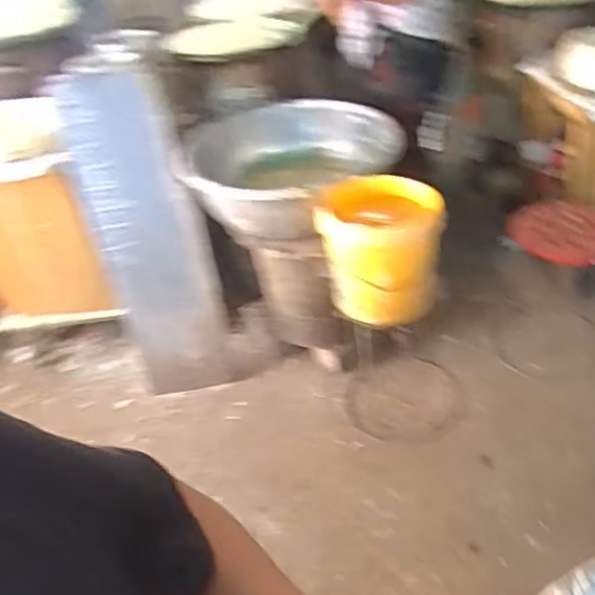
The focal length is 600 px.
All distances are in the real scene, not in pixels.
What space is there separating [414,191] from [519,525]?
85.6cm

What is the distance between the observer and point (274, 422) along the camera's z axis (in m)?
1.801

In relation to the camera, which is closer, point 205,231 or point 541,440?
point 541,440

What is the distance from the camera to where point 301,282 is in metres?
1.720

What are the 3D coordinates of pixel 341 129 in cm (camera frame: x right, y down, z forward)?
(14.2, -48.9, 186.5)

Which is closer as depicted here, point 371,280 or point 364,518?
point 371,280

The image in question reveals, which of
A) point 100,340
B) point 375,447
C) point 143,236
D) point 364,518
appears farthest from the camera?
point 100,340

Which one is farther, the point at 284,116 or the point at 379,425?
the point at 284,116

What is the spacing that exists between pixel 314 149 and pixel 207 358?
73.5 centimetres

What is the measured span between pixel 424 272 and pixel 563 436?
647 mm

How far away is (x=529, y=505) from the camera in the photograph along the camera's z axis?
1383 millimetres

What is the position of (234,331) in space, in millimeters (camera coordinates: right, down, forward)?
(-202, 128, 2099)

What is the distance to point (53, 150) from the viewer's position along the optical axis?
1794 mm

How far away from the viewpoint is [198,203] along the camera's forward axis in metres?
1.702

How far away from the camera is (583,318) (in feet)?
6.370

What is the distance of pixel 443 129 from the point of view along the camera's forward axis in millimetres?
2812

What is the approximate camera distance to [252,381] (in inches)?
76.36

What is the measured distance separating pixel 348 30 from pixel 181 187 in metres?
0.723

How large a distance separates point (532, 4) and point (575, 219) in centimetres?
114.0

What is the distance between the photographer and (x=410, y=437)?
165.4cm

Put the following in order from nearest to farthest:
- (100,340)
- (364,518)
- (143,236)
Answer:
(364,518), (143,236), (100,340)

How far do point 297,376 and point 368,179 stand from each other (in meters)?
0.702

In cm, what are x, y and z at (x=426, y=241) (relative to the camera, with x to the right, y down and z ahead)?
(28.0, -11.7, 127.6)
